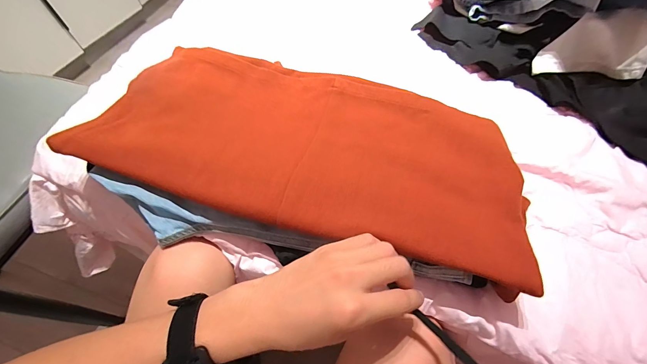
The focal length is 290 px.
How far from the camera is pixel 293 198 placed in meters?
0.299

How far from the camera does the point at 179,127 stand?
37.7 cm

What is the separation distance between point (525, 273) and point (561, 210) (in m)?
0.162

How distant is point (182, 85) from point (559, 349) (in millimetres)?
539

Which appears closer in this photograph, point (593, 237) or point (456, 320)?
point (456, 320)

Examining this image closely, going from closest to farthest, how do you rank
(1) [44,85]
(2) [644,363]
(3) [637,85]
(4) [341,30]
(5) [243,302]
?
(5) [243,302] < (2) [644,363] < (3) [637,85] < (4) [341,30] < (1) [44,85]

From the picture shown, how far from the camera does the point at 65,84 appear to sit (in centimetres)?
80.7

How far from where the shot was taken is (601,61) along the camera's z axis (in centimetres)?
44.8

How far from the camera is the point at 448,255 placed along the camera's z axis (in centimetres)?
25.9

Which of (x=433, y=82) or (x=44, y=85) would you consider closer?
(x=433, y=82)

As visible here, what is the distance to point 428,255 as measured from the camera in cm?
26.2

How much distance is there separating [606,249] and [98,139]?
0.603 m

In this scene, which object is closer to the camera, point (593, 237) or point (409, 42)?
point (593, 237)

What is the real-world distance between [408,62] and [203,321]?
20.37 inches

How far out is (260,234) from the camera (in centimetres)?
33.0

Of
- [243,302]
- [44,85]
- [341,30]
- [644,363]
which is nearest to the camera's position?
[243,302]

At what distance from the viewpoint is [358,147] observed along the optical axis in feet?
1.139

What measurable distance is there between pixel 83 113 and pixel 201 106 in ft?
0.874

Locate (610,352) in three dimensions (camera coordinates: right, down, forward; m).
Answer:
(0.276, 0.164, 0.270)

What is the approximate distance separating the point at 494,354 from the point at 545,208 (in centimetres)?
18.5

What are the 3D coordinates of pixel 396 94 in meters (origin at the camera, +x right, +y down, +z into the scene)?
(0.098, -0.116, 0.388)

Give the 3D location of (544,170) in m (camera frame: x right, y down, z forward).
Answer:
(0.290, -0.015, 0.372)

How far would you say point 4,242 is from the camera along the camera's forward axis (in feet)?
1.548
